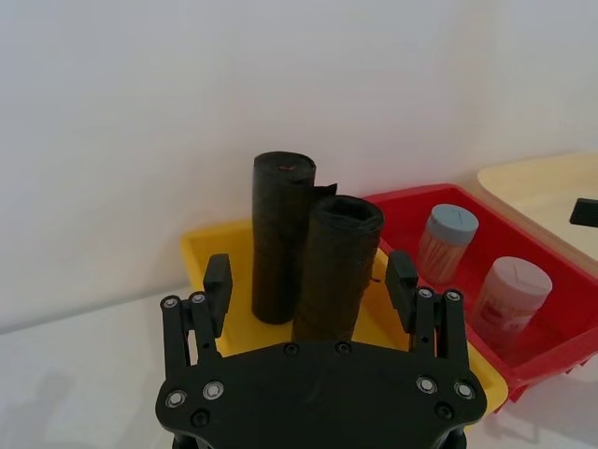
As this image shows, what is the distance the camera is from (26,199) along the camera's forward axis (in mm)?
288

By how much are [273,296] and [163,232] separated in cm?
12.6

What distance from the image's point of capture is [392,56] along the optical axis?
0.36 m

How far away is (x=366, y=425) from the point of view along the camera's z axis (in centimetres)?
9.3

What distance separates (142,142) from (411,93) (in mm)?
279

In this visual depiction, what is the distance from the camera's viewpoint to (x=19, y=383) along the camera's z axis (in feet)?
0.94

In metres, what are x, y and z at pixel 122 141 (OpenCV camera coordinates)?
(-0.142, -0.068, 0.296)

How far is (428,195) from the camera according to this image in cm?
47.9

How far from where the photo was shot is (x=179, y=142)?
317 mm

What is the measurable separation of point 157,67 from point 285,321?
245 mm

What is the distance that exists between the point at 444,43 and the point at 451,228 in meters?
0.19

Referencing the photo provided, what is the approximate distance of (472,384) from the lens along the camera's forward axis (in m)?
0.11

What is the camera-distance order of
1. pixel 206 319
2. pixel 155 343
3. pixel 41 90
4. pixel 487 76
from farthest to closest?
1. pixel 487 76
2. pixel 155 343
3. pixel 41 90
4. pixel 206 319

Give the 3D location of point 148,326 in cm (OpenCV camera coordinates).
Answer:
(-14.2, 9.5, 34.6)

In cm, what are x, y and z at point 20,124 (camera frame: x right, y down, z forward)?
(-20.0, -7.3, 26.1)

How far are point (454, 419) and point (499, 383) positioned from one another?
7.49 inches

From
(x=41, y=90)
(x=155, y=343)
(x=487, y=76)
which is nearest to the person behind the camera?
(x=41, y=90)

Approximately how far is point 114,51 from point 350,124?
0.22 m

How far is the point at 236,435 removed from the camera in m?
0.10

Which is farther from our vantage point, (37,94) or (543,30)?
(543,30)

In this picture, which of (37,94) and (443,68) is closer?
(37,94)

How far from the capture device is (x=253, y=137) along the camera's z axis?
1.125ft

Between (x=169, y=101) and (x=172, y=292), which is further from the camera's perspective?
(x=172, y=292)
